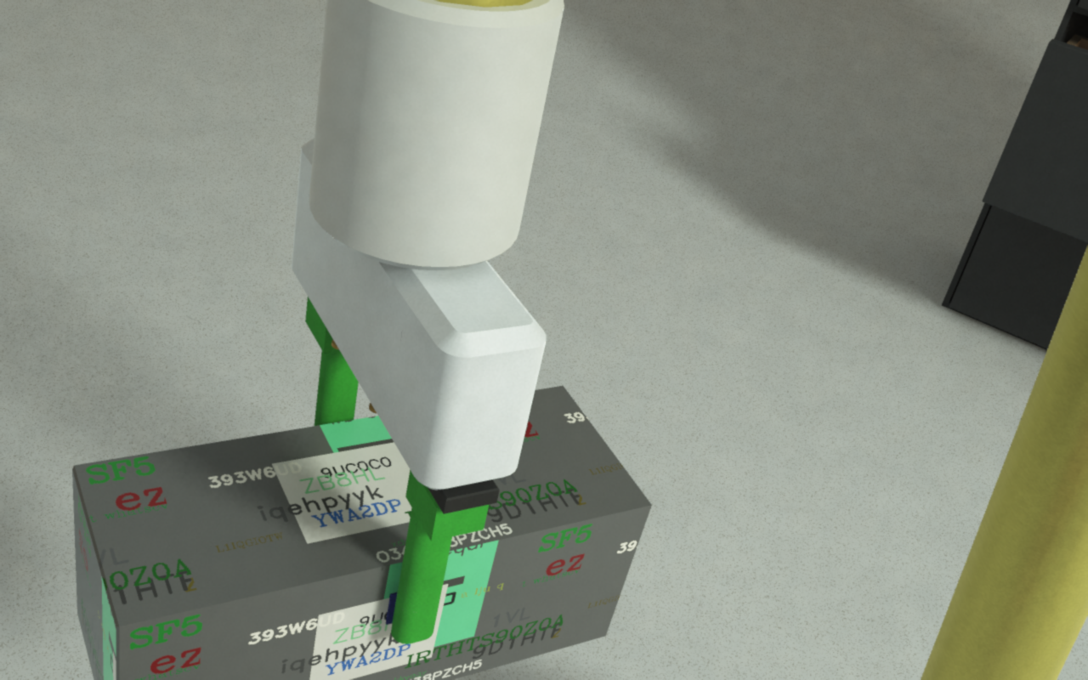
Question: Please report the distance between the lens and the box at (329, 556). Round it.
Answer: Somewhere near 38 cm.

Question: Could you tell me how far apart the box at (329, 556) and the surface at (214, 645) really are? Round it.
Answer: They're about 4 cm apart.

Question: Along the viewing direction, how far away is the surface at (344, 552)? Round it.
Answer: 38 cm from the camera.

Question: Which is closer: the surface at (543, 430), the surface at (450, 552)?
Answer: The surface at (450, 552) sits closer.

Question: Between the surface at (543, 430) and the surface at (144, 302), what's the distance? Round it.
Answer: Somewhere around 72 cm.

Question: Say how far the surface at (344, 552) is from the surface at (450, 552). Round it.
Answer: roughly 3 cm

